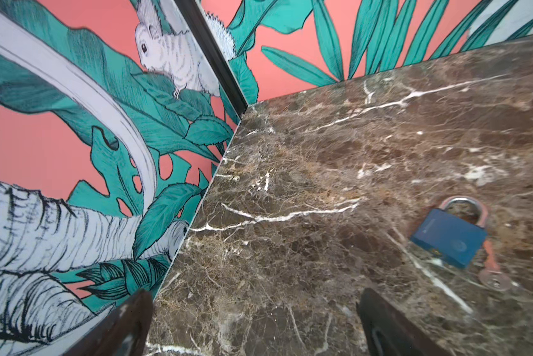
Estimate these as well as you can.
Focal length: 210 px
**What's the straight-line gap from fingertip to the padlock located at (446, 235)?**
Distance is 216 millimetres.

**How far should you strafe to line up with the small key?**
210 millimetres to the right or so.

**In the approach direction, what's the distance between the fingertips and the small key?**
Estimated 65 millimetres.

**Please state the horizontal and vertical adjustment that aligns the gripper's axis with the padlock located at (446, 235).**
Shift 188 millimetres to the right and 48 millimetres down.

